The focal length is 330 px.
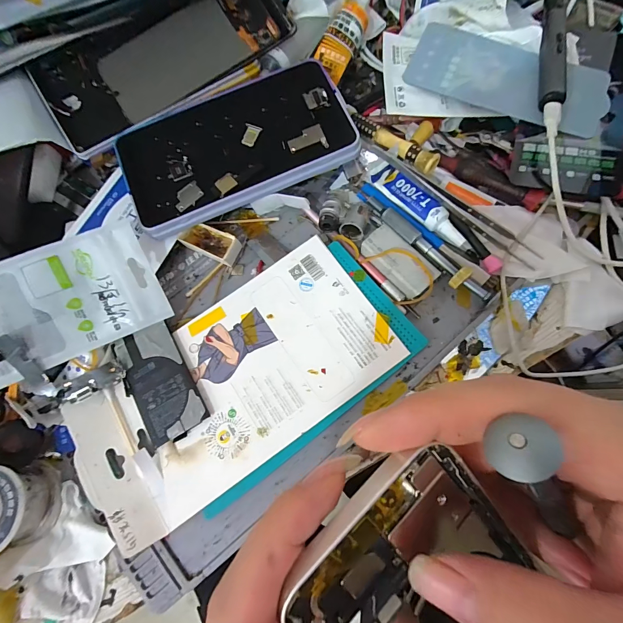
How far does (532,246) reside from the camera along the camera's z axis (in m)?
0.257

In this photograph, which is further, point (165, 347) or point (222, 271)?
point (222, 271)

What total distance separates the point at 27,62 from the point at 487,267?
427mm

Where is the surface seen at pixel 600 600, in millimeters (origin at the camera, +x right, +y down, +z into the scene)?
(73, 73, 83)

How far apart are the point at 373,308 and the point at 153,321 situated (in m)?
0.169

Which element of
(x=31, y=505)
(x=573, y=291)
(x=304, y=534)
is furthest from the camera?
(x=573, y=291)

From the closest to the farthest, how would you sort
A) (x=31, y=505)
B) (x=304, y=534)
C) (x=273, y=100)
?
(x=304, y=534)
(x=31, y=505)
(x=273, y=100)

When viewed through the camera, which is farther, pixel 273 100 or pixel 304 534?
pixel 273 100

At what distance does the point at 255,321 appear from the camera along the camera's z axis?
0.839 ft

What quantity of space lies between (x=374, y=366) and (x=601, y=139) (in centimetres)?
25.2

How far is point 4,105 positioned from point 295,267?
0.934ft

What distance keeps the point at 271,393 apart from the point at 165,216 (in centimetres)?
16.4

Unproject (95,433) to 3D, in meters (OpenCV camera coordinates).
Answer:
(-0.154, 0.087, 0.233)

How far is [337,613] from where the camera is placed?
0.318ft

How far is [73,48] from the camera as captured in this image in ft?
0.955

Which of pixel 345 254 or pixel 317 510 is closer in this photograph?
pixel 317 510

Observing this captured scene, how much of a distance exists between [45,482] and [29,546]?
40mm

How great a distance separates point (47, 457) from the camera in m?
0.245

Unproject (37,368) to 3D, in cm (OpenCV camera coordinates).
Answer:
(-19.3, 4.0, 23.0)

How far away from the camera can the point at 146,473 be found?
8.86 inches

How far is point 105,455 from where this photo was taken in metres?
0.228

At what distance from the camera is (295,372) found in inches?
9.49

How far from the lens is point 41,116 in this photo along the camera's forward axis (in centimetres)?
28.1
